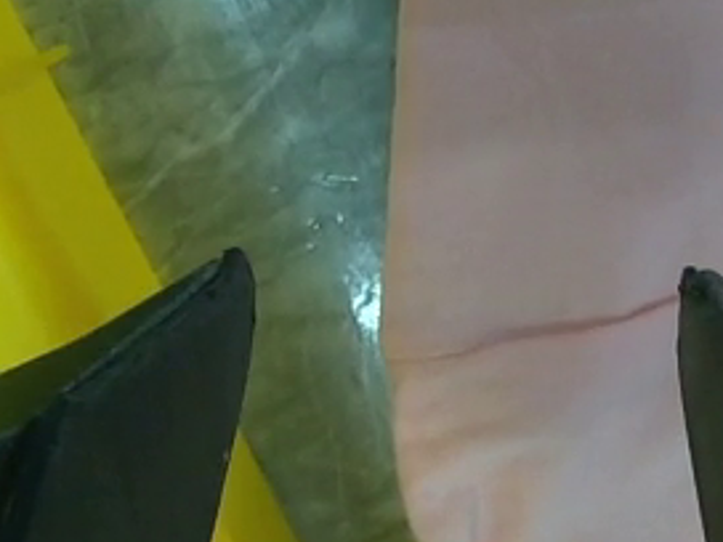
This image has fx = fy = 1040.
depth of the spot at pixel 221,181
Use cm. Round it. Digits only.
20

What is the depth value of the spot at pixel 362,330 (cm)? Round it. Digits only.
21

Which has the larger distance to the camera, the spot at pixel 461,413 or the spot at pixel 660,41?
spot at pixel 461,413

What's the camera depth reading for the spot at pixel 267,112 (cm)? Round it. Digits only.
19

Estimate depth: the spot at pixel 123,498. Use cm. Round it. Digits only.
11

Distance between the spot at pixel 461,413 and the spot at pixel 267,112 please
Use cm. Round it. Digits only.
7

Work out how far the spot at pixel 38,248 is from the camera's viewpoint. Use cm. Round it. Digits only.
15

